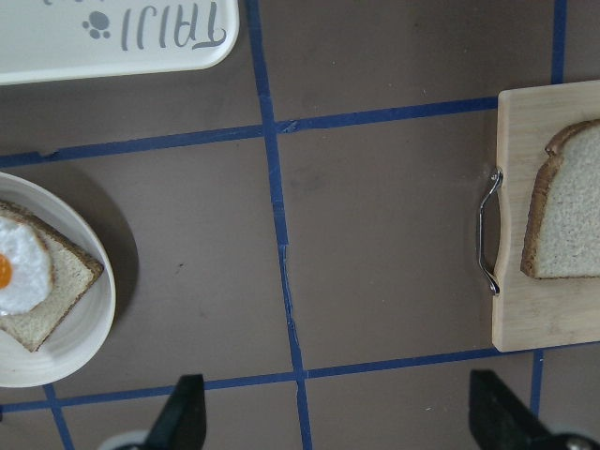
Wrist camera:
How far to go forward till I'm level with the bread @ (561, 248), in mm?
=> 212 mm
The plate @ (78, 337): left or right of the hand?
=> Left
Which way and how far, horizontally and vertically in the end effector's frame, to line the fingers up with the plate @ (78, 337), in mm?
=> 219 mm to the left, 73 mm down
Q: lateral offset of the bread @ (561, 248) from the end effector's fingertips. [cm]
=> 20.7 cm to the right
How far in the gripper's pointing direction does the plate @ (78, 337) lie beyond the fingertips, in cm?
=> 23.3 cm
